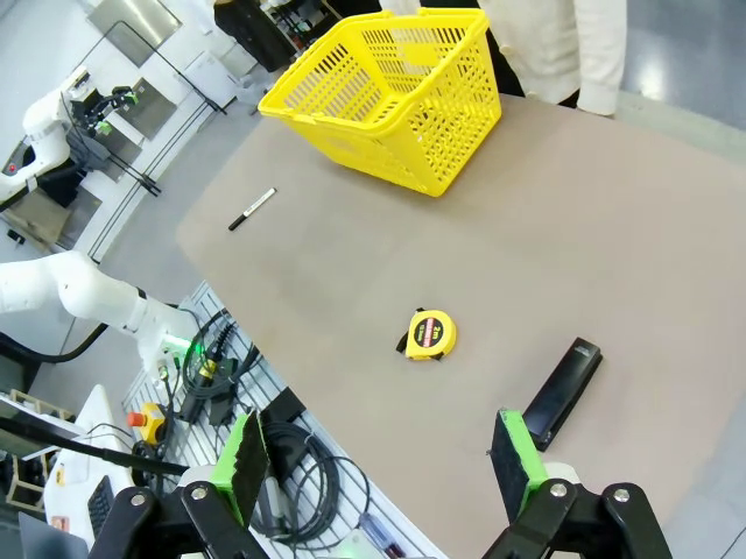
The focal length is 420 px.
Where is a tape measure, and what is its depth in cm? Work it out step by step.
Location: (431, 337)
Opposite edges: (418, 359), (443, 313)
Size in the image = sqrt((443 - 418)**2 + (359 - 313)**2) = 52 px
Physical size ~ 6.3 cm
Distance from the camera = focal length * physical size / size in the image = 420 * 6.3 / 52 = 50.9 cm
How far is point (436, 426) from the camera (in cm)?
46.6
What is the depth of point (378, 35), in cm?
66.1
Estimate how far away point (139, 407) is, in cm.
102.3
